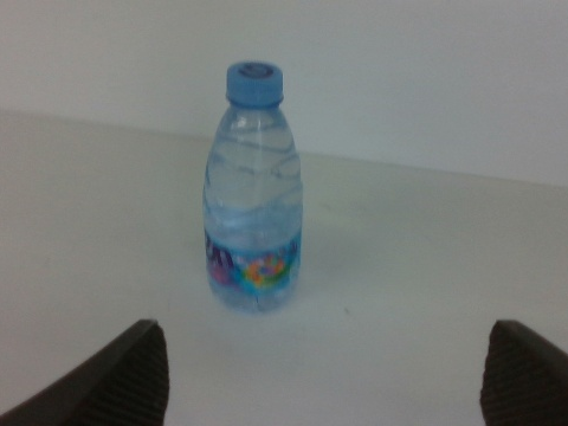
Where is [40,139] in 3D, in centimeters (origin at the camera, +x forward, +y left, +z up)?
(57.2, 25.4, 7.7)

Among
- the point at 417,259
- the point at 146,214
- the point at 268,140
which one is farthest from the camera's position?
the point at 146,214

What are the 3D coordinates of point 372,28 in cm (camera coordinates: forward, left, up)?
(49.8, -8.2, 17.1)

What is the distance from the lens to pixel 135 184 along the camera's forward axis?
1.688 feet

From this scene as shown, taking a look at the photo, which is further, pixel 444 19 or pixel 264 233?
pixel 444 19

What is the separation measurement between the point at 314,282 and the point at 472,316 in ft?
0.395

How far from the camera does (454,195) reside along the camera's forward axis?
20.99 inches

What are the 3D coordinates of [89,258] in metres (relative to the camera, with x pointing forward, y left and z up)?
(0.423, 0.151, -0.035)

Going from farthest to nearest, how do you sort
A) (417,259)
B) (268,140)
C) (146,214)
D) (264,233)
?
(146,214)
(417,259)
(264,233)
(268,140)

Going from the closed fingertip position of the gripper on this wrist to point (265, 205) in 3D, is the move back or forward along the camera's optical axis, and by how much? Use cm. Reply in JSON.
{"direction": "forward", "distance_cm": 20.7}

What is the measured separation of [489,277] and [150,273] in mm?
270

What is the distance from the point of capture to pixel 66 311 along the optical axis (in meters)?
0.375

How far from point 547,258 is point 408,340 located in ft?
0.569

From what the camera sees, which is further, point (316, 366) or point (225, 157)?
point (316, 366)

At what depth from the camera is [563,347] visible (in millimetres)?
375

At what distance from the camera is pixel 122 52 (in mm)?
554

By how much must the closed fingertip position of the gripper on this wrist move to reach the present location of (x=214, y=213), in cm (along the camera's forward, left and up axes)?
(22.1, 5.4, 3.1)

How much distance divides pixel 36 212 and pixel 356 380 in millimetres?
307

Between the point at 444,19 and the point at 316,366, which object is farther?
the point at 444,19

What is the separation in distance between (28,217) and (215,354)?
0.730 ft

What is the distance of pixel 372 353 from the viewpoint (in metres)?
0.359

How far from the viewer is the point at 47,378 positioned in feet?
1.082

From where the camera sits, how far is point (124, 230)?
455 mm

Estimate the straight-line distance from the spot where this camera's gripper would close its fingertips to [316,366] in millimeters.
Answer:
239

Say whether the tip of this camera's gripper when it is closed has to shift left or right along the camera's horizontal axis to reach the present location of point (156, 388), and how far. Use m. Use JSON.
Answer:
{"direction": "left", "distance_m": 0.036}

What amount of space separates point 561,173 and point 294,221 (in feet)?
1.153

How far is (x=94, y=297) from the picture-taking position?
388mm
